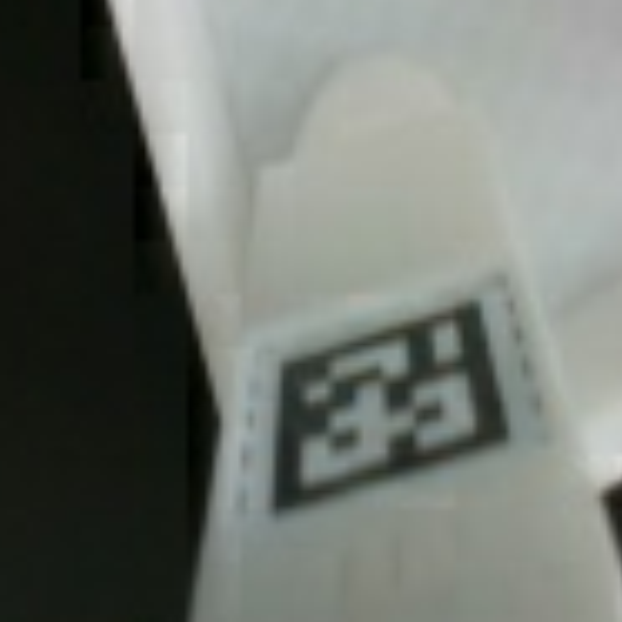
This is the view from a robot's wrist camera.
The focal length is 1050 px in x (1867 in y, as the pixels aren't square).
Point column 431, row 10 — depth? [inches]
6.6 inches
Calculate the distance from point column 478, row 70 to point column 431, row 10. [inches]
0.4 inches
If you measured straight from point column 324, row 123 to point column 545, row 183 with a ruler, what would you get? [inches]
1.4 inches
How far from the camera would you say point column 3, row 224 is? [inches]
7.0 inches
